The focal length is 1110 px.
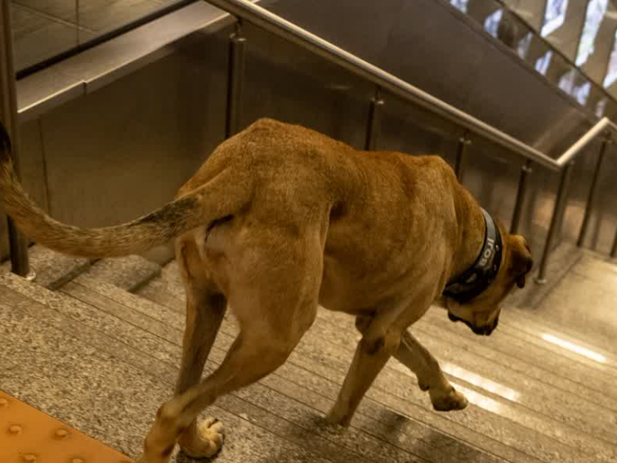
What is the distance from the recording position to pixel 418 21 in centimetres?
560

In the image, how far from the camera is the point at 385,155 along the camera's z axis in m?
2.52

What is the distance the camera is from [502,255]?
2.94 meters

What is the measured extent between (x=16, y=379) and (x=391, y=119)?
10.6 feet

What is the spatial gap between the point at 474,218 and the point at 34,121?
1.31 metres

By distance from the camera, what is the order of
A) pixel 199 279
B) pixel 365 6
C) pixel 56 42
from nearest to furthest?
pixel 199 279, pixel 56 42, pixel 365 6

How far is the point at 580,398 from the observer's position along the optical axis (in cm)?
402

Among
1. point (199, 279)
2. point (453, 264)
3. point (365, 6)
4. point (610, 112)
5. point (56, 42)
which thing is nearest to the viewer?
point (199, 279)

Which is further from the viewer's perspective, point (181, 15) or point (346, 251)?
point (181, 15)

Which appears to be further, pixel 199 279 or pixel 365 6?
pixel 365 6

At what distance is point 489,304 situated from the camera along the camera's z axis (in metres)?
3.14

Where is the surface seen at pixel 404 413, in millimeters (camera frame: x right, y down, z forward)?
(273, 516, 3188)

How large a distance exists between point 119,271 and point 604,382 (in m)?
2.08

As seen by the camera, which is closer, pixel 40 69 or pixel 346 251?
pixel 346 251

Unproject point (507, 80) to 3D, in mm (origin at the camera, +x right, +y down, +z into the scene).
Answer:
(1170, -893, 6558)

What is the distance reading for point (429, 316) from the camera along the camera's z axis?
16.1ft

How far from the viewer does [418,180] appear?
2.51 metres

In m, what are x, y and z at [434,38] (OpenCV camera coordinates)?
(0.66, -1.01, 5.79)

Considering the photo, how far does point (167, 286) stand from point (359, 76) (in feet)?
3.34

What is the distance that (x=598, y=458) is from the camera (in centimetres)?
330

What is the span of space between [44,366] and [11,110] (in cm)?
67

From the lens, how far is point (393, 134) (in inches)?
219

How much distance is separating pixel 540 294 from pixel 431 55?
1401 mm
